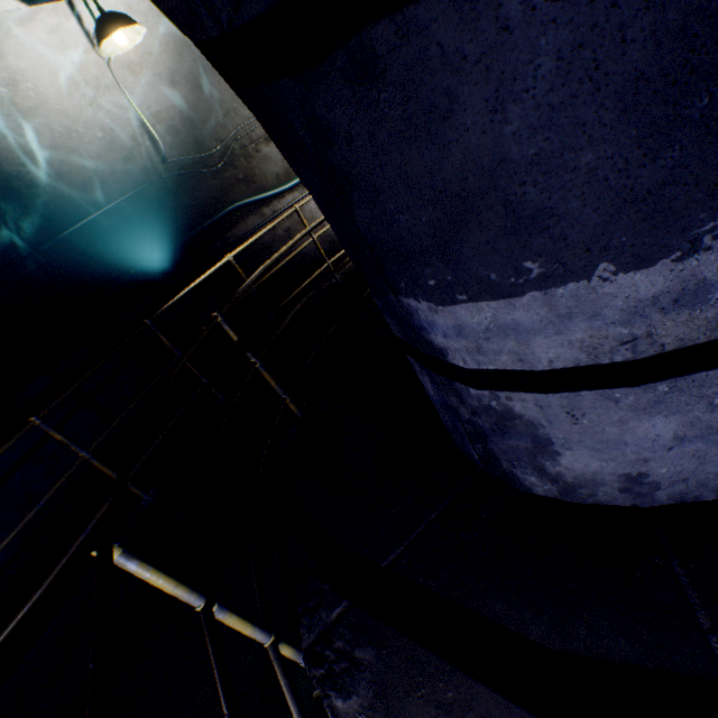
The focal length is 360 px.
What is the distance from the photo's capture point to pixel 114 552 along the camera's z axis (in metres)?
1.22

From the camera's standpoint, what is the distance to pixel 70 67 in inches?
148

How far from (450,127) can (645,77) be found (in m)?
0.37

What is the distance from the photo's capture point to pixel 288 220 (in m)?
6.72

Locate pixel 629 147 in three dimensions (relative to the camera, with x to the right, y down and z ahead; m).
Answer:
(0.59, -0.46, 0.78)

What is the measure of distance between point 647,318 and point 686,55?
626mm

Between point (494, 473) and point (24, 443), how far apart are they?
4.89m

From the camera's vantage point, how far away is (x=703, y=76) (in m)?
0.69

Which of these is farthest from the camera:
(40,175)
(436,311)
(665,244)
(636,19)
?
(40,175)

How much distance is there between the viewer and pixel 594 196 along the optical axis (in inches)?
33.9

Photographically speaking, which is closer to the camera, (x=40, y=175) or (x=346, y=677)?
(x=346, y=677)

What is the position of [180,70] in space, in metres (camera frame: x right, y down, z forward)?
(-2.35, -3.79, 4.71)

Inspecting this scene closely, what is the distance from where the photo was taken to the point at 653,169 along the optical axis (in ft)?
2.63

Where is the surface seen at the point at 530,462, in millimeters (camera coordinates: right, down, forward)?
(823, 499, 1727)

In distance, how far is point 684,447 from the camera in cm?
137

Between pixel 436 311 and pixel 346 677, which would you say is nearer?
pixel 436 311

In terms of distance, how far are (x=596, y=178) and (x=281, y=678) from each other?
7.00 feet

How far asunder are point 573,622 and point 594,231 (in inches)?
60.0

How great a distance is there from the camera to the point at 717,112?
28.6 inches

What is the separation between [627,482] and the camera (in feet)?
5.13

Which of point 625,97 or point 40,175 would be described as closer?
point 625,97

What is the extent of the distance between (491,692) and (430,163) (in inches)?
75.6

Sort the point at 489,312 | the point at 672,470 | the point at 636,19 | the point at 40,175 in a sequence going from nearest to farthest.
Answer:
1. the point at 636,19
2. the point at 489,312
3. the point at 672,470
4. the point at 40,175
